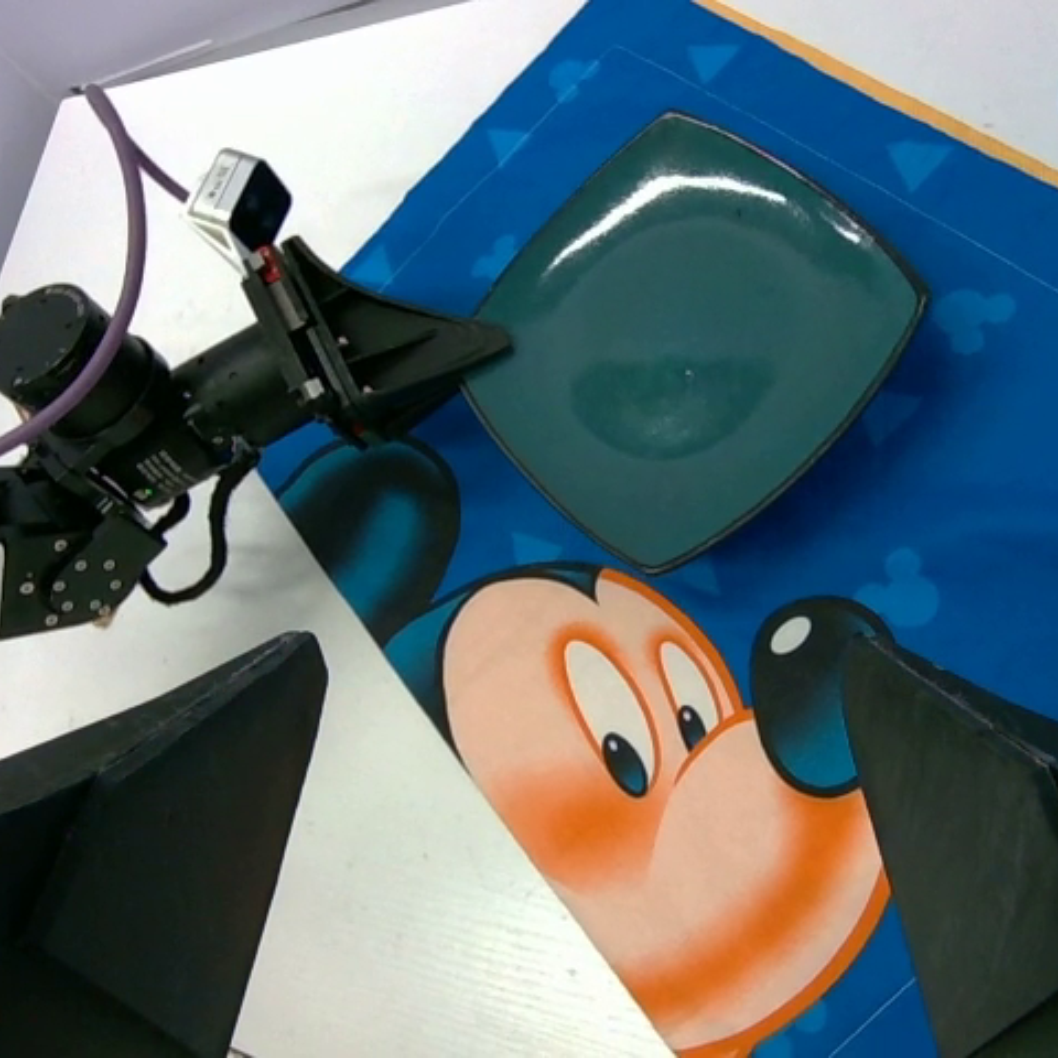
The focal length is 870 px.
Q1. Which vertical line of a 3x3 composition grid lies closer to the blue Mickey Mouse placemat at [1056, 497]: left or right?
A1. right

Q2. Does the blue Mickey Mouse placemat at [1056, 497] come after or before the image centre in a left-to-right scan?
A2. after

